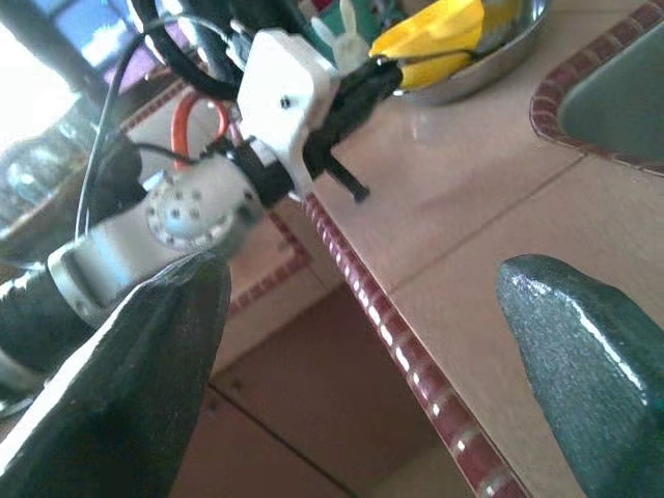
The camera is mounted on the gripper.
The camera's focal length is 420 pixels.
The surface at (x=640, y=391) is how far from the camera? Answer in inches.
The distance between the lens and the surface at (x=640, y=391) is 2.2 inches.

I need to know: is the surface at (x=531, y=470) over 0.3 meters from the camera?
No

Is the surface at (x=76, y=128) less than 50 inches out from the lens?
Yes

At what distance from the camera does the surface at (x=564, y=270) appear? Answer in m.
The surface at (x=564, y=270) is at a depth of 0.080 meters.

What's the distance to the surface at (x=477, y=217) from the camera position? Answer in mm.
The camera sees the surface at (x=477, y=217) at a depth of 241 millimeters.

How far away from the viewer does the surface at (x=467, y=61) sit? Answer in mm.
Relative to the camera, the surface at (x=467, y=61) sits at a depth of 351 millimeters.

